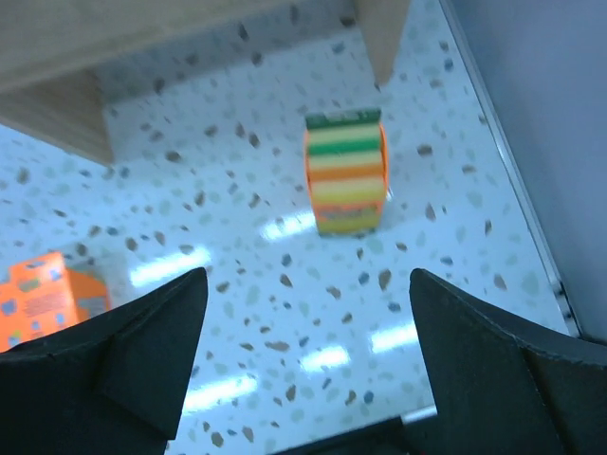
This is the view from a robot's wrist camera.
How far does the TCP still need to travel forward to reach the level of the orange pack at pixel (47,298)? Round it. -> ~13 centimetres
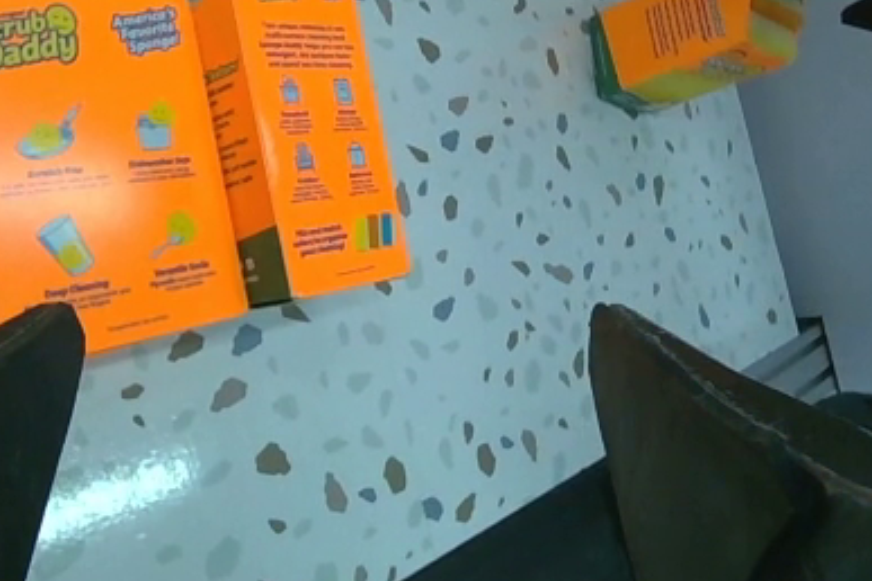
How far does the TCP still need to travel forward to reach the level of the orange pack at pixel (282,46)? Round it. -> ~21 centimetres
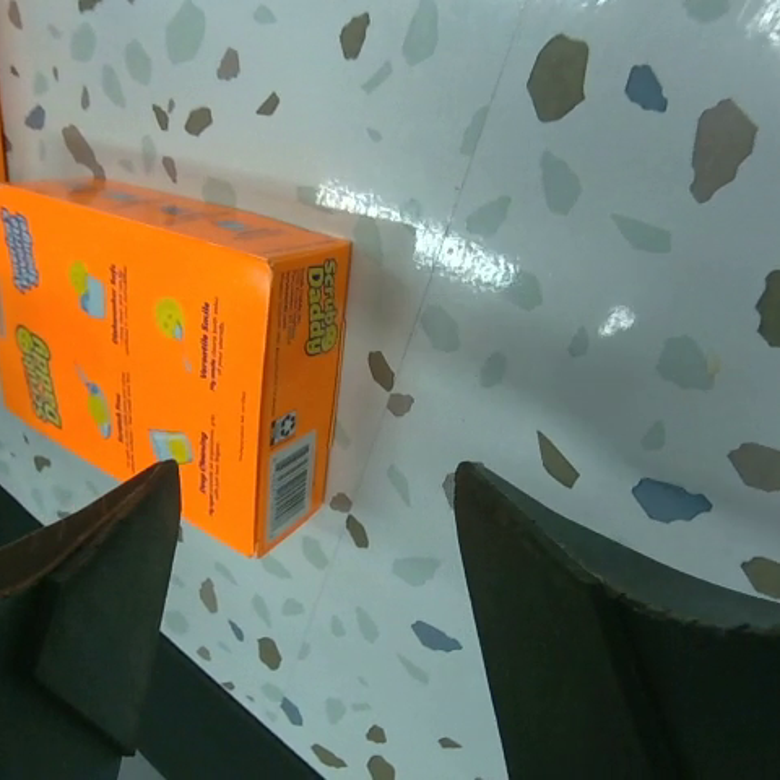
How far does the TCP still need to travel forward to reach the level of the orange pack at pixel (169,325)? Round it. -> ~6 centimetres
